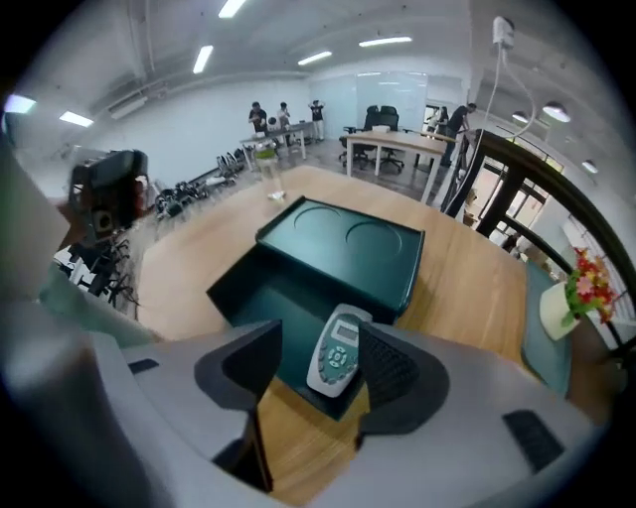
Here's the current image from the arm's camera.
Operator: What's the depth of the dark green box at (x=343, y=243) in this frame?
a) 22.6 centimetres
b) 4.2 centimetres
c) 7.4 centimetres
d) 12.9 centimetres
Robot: a)
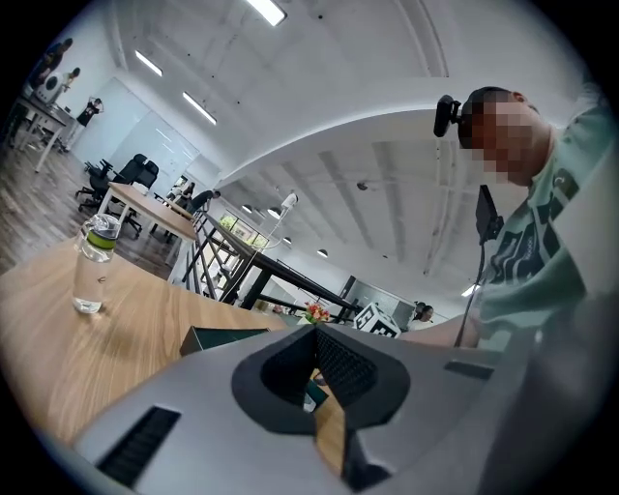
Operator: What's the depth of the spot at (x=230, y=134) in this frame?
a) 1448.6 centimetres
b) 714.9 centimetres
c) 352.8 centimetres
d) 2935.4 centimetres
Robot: c)
